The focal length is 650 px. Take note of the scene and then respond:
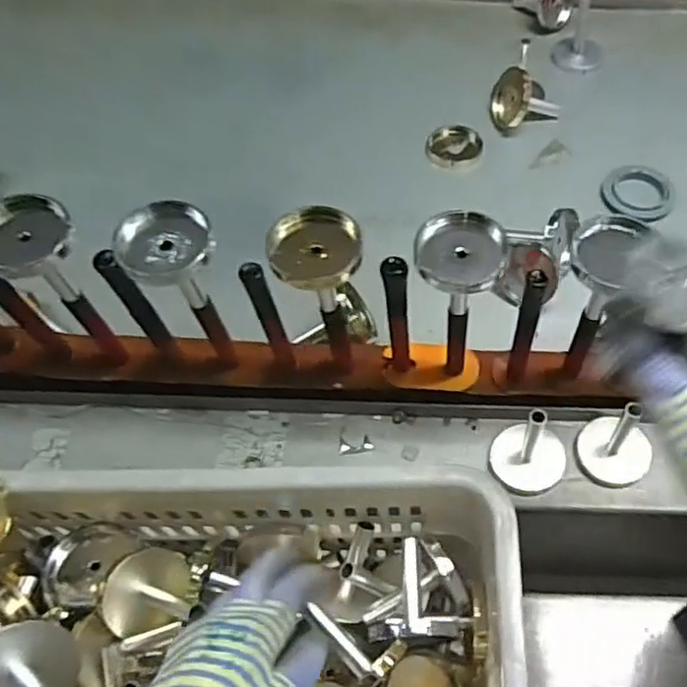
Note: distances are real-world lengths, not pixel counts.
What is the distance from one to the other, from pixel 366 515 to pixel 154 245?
0.789ft

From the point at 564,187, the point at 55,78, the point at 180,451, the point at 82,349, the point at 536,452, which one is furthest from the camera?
the point at 55,78

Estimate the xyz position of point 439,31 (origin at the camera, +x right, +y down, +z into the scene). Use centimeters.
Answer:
(13.5, -40.2, 89.1)

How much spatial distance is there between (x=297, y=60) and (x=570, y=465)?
64.8 cm

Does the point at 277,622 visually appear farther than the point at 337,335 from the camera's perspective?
No

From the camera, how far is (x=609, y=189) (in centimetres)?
70.6

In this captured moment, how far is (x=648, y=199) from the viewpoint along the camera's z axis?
692mm

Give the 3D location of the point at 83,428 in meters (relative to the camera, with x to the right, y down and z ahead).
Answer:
(-0.229, 0.083, 0.628)

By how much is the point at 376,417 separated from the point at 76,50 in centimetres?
70.1

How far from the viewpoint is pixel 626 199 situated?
69.7cm

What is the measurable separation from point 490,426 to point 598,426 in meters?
0.10

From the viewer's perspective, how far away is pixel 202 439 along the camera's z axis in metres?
0.59

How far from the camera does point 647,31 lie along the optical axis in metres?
0.90

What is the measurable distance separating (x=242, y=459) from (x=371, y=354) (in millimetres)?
146

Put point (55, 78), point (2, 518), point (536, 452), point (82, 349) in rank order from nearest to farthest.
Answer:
point (2, 518) < point (536, 452) < point (82, 349) < point (55, 78)

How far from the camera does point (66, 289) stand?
549 mm

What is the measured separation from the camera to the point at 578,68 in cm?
84.6

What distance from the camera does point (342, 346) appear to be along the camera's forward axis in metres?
0.55

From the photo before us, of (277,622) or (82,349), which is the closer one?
(277,622)

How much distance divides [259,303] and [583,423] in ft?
0.96

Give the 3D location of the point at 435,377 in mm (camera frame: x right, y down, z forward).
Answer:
(86, 33, 577)

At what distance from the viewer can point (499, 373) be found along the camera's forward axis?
0.56m

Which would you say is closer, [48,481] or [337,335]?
[48,481]
